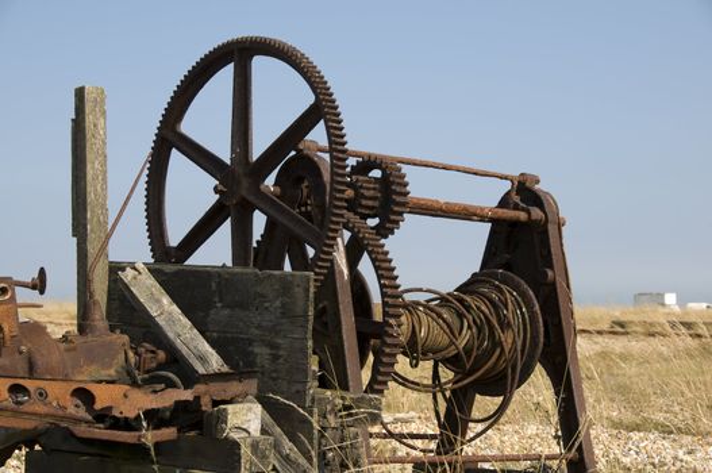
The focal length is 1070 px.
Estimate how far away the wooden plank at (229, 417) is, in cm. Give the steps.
Endpoints: (203, 420), (261, 418)
Physical size ≈ 22.1 cm
Apparent size = √((261 − 203)² + (420 − 418)²) = 58 px
Distance from the camera = focal length × physical size / apparent size = 1070 × 22.1 / 58 = 407.7 cm
